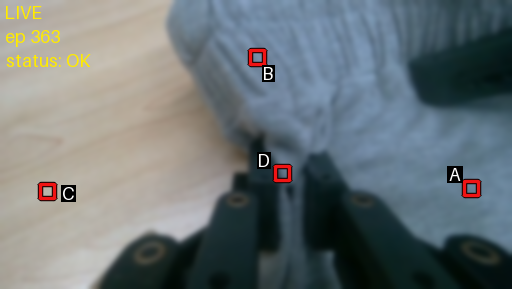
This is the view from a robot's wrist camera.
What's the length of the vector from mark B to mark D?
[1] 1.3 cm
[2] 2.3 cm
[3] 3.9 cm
[3]
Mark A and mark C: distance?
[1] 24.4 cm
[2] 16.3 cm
[2]
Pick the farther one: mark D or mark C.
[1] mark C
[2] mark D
[1]
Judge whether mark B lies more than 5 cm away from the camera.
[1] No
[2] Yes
[2]
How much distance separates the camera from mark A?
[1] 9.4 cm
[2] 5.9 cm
[1]
